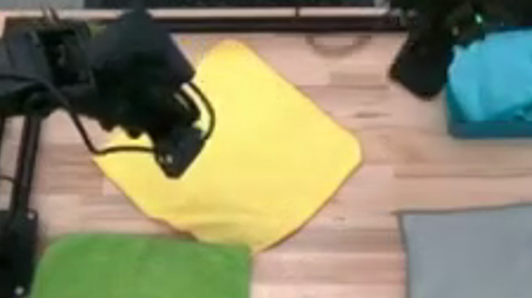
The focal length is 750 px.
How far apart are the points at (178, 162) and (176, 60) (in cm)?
11.1
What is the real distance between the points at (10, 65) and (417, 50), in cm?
41.5
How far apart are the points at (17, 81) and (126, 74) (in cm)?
10.5
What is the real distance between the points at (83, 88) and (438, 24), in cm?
37.8
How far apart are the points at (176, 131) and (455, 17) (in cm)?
32.1
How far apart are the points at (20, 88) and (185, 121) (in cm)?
18.8
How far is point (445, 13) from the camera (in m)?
0.79
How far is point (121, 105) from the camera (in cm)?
80.1
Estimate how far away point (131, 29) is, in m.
0.73
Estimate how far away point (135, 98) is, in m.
0.81
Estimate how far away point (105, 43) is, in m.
0.73
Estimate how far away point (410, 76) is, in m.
0.82
